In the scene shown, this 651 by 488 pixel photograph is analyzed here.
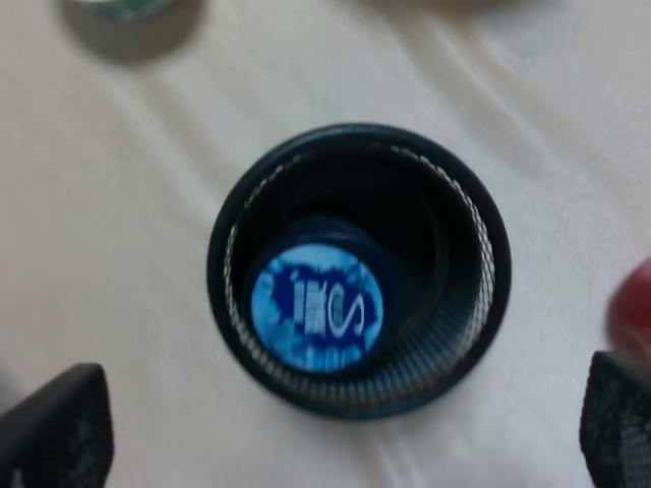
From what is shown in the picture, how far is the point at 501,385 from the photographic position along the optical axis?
277mm

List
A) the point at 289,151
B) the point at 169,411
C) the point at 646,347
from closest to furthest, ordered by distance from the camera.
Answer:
the point at 289,151 < the point at 646,347 < the point at 169,411

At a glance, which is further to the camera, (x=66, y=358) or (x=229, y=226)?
(x=66, y=358)

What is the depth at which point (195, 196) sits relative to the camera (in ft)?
0.888

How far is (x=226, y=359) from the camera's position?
0.904 feet

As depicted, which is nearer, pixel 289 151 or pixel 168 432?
pixel 289 151

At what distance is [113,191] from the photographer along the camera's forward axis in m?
0.270

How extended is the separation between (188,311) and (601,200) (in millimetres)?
188

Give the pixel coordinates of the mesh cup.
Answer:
(412, 351)

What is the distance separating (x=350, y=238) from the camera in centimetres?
18.4

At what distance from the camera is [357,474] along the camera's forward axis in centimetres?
11.2

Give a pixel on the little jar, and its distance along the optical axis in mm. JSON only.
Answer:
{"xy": [315, 306], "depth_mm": 184}

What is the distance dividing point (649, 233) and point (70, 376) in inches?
9.96

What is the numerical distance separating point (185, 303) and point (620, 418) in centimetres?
20.6

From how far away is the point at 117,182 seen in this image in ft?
0.886

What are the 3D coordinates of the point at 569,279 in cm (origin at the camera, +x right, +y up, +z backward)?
(10.9, -1.4, -27.3)

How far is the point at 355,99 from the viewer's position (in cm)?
26.8

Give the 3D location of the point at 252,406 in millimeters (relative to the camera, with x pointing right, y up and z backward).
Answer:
(-32, -71, -277)

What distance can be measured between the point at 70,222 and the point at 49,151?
32 millimetres
